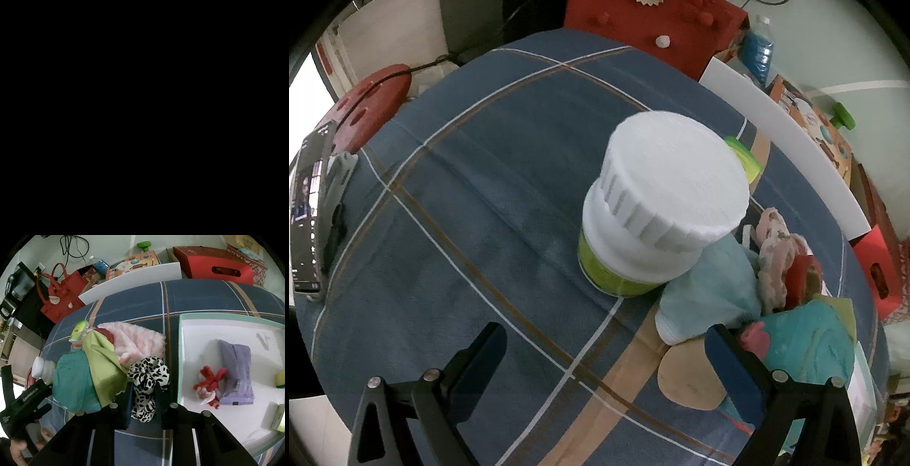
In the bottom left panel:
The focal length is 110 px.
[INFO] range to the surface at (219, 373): 111 mm
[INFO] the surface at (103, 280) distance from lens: 374 mm
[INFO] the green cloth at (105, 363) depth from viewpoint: 137 mm
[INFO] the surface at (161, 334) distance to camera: 166 mm
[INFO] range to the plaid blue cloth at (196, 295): 199 mm
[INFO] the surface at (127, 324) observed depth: 196 mm
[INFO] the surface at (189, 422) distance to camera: 53 mm
